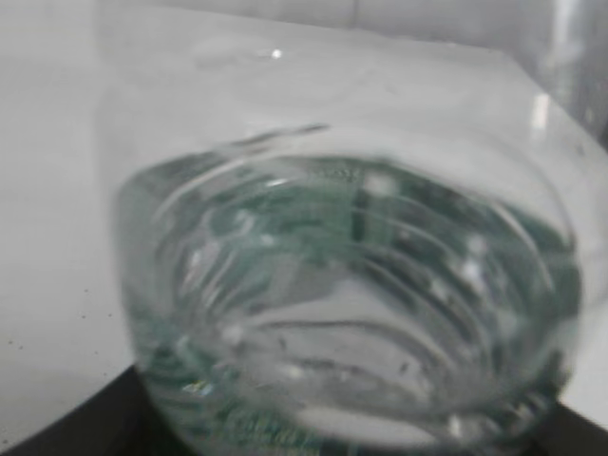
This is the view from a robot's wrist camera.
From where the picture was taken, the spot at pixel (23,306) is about 6.5 inches away.
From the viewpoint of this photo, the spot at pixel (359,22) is 24.2 inches away.
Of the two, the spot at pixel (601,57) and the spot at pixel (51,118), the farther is the spot at pixel (601,57).
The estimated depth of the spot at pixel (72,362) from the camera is 5.8 inches.
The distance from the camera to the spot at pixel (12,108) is 11.4 inches.
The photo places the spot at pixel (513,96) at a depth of 17.9 inches.
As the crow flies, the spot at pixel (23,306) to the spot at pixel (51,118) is 6.3 inches.
